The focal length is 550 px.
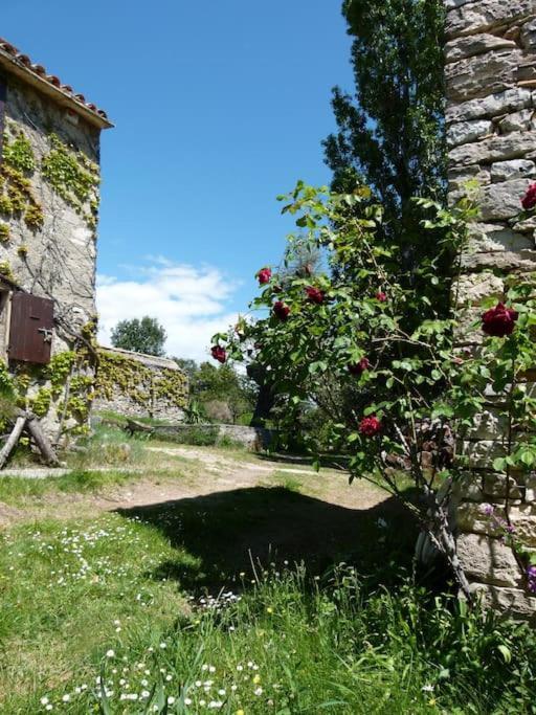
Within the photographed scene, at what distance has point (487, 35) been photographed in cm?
333

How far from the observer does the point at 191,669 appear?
2492mm

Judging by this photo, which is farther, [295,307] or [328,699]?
[295,307]

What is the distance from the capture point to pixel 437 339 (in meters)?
3.22

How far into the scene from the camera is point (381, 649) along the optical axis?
2.79m

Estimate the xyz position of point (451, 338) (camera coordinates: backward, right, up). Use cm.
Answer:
(-325, 109, 11)

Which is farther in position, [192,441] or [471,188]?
[192,441]

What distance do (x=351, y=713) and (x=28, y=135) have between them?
8771mm

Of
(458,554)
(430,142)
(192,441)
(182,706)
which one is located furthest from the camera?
(192,441)

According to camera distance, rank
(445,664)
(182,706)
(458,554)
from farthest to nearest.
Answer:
(458,554) → (445,664) → (182,706)

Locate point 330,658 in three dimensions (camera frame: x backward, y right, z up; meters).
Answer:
(-2.65, 0.30, -1.46)

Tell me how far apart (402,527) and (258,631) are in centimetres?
239

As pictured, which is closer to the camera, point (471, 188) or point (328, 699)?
point (328, 699)

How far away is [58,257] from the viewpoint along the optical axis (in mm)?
8758

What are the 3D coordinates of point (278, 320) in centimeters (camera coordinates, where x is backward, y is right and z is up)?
(-350, 7, 23)

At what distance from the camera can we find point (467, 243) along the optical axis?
10.4ft

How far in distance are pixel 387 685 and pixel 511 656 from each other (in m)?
0.61

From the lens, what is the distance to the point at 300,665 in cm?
260

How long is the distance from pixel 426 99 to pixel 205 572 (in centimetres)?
1168

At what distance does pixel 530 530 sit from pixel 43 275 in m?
7.76

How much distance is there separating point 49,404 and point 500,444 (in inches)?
282

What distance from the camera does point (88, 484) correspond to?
22.2ft

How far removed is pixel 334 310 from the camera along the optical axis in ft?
10.7
